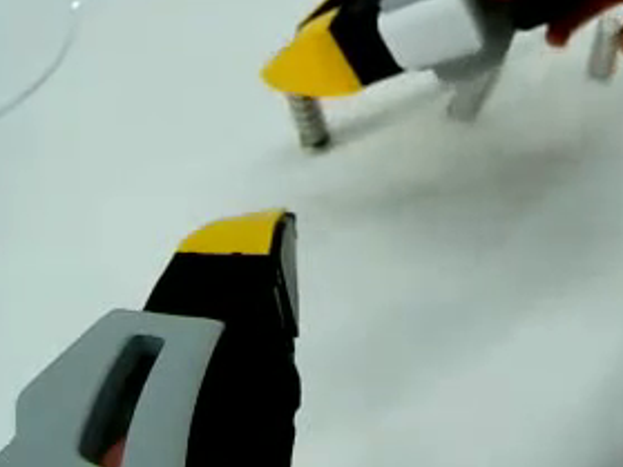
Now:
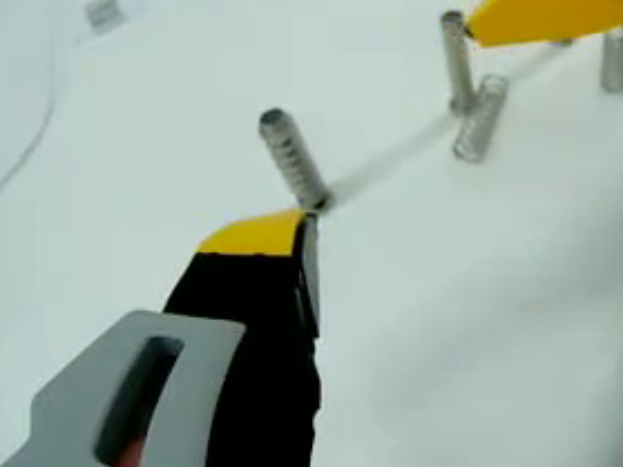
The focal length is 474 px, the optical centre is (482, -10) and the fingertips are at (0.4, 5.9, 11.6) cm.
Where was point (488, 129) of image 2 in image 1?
[481, 98]
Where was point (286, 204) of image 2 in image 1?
[288, 143]
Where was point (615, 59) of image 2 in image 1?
[603, 50]
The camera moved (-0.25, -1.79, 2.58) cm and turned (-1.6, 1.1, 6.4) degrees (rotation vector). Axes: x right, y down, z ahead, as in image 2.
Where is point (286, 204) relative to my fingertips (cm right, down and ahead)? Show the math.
In image 1: (288, 143)
Lens distortion: too large to triangulate
Depth by eye ~ 19.6 cm
Right of the camera ~ -9.3 cm
Down from the camera ~ 10.2 cm
From the fingertips = (right, down, depth) - fingertips = (-9.3, 10.2, 19.6) - (0.4, 5.9, 11.6) = (-9.7, 4.3, 8.0) cm
Between the fingers? no
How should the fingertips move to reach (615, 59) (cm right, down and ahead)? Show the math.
In image 1: (603, 50)
Lens distortion: small
Corrected for the turn = (603, 50) rotated by (1.6, -1.1, -6.4) degrees = (598, 23)
Disparity in y = 23 - 59 = -36 px
Pixels from centre = 23 - (-10) = 33 px
Depth = (focal length * move down - pixels from centre * move ahead) / disparity = (474 * (-1.79) - 33 * 2.58) / (-36) = (-848.46 - 85.14) / (-36) = -933.6 / (-36) = 25.9 cm
Right of the camera ~ 7.5 cm
Down from the camera ~ 3.9 cm
From the fingertips = (right, down, depth) - fingertips = (7.5, 3.9, 25.9) - (0.4, 5.9, 11.6) = (7.1, -2.0, 14.3) cm
Between the fingers? no
